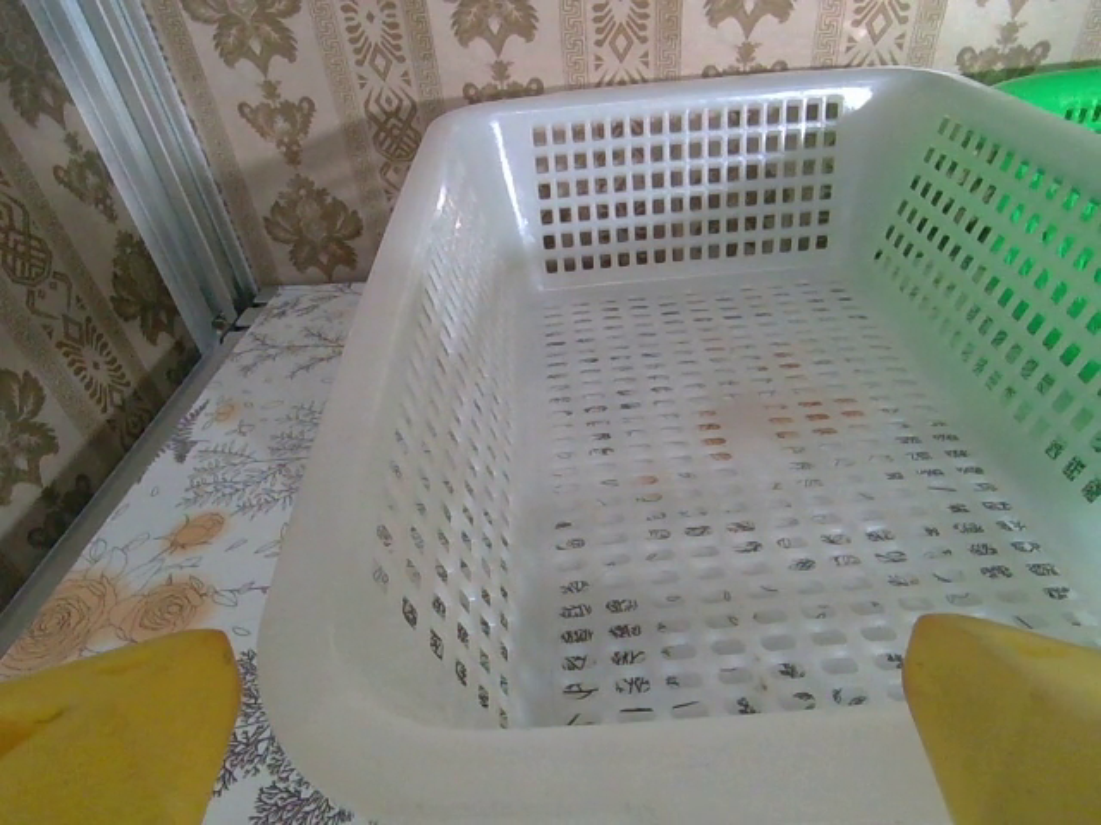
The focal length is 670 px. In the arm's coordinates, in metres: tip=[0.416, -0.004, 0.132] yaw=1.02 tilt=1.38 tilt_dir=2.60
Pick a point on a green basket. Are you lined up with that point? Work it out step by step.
Green basket: pixel (1069, 95)
Going straight down, the gripper lands at: (575, 704)
Error right in the image ~ 0.256 m
Error up in the image ~ 0.309 m
Image right, in the arm's axes = (cos(yaw), sin(yaw)) = (cos(1.02), sin(1.02)) = (0.523, 0.852)
Image up, in the arm's axes = (-sin(yaw), cos(yaw)) = (-0.852, 0.523)
Move = error right * image right + error up * image up = 0.256 * (0.523, 0.852) + 0.309 * (-0.852, 0.523) = (-0.129, 0.380) m
New position = tip + move = (0.416, -0.004) + (-0.129, 0.380) = (0.287, 0.376) m
Length of the move = sqrt((-0.129)**2 + 0.380**2) = 0.401 m
Lined up (within 0.02 m)? 0.401 >= 0.02, so no
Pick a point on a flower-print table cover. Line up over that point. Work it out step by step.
Flower-print table cover: pixel (184, 554)
Going straight down, the gripper lands at: (575, 704)
Error right in the image ~ -0.162 m
Error up in the image ~ 0.126 m
Image right, in the arm's axes = (cos(yaw), sin(yaw)) = (cos(1.02), sin(1.02)) = (0.523, 0.852)
Image up, in the arm's axes = (-sin(yaw), cos(yaw)) = (-0.852, 0.523)
Move = error right * image right + error up * image up = -0.162 * (0.523, 0.852) + 0.126 * (-0.852, 0.523) = (-0.192, -0.072) m
New position = tip + move = (0.416, -0.004) + (-0.192, -0.072) = (0.224, -0.076) m
Length of the move = sqrt((-0.192)**2 + (-0.072)**2) = 0.205 m
Lined up before the move (within 0.02 m)? 0.205 >= 0.02, so no
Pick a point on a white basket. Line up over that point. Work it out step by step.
White basket: pixel (716, 391)
Going straight down, the gripper lands at: (575, 704)
Error right in the image ~ 0.064 m
Error up in the image ~ 0.200 m
Image right, in the arm's axes = (cos(yaw), sin(yaw)) = (cos(1.02), sin(1.02)) = (0.523, 0.852)
Image up, in the arm's axes = (-sin(yaw), cos(yaw)) = (-0.852, 0.523)
Move = error right * image right + error up * image up = 0.064 * (0.523, 0.852) + 0.200 * (-0.852, 0.523) = (-0.137, 0.159) m
New position = tip + move = (0.416, -0.004) + (-0.137, 0.159) = (0.279, 0.155) m
Length of the move = sqrt((-0.137)**2 + 0.159**2) = 0.210 m
Lined up before the move (within 0.02 m)? 0.210 >= 0.02, so no
